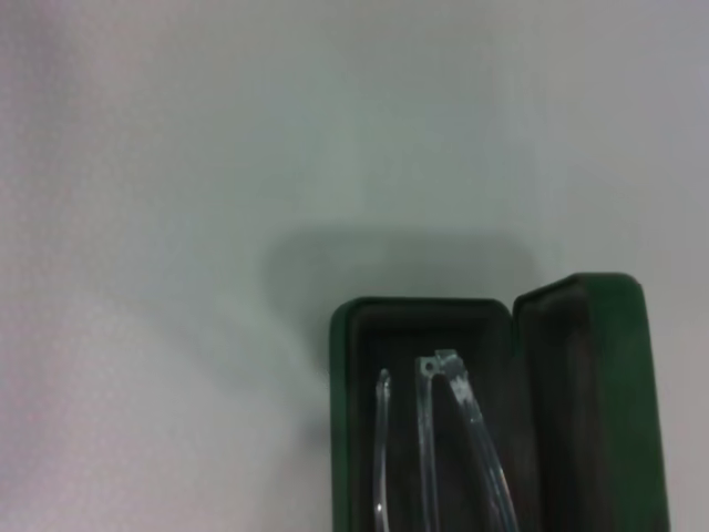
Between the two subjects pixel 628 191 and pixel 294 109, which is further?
pixel 628 191

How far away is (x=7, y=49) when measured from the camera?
7.57 inches

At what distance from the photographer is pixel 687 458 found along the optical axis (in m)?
0.27

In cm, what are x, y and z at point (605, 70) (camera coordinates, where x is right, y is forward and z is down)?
(10.2, 28.5, -8.3)

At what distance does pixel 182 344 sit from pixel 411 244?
0.279 feet

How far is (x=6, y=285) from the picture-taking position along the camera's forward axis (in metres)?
0.18

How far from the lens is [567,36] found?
280mm

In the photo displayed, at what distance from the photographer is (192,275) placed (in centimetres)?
20.4

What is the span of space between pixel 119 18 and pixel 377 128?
89 millimetres

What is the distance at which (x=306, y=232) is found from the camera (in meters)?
0.22

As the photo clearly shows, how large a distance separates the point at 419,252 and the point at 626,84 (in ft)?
0.42

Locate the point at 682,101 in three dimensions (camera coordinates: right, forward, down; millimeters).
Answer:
(142, 301, -74)

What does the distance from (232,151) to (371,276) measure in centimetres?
6.2

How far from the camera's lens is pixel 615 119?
28.3cm

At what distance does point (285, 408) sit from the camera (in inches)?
8.24

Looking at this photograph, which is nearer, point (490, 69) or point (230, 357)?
point (230, 357)
